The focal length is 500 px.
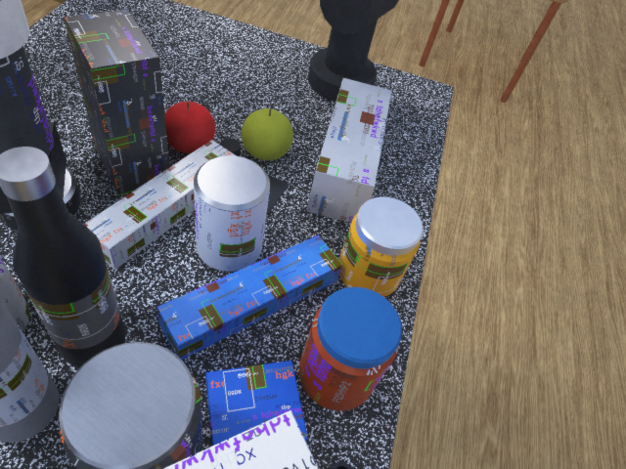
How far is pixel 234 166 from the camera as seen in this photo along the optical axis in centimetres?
49.4

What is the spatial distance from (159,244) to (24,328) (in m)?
0.154

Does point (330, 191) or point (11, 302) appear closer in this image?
point (11, 302)

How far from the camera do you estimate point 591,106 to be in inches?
86.28

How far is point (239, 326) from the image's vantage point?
497 mm

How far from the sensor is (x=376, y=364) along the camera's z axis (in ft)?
1.299

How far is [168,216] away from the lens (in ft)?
1.814

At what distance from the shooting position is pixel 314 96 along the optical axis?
2.524 feet

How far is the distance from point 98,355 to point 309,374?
0.188 meters

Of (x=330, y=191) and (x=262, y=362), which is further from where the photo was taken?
(x=330, y=191)

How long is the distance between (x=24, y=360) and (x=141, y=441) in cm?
12.3

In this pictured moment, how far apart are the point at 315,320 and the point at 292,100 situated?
1.423 ft

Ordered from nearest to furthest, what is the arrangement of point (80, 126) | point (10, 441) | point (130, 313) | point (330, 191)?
point (10, 441) < point (130, 313) < point (330, 191) < point (80, 126)

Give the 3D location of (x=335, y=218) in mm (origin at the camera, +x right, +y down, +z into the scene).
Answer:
(29, -20, 618)

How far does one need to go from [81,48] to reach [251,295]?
0.937 feet

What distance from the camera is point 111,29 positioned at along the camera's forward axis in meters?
0.496

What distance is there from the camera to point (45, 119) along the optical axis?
18.42 inches

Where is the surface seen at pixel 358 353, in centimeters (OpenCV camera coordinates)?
(3.6, 9.3, 39.1)

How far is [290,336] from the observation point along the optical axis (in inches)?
20.11

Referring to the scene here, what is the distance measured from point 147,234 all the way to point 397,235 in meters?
0.267

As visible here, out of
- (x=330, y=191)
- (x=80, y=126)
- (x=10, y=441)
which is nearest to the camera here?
(x=10, y=441)

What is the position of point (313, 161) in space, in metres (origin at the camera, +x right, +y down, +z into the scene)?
(0.001, -0.099, 0.678)

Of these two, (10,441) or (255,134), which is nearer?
(10,441)
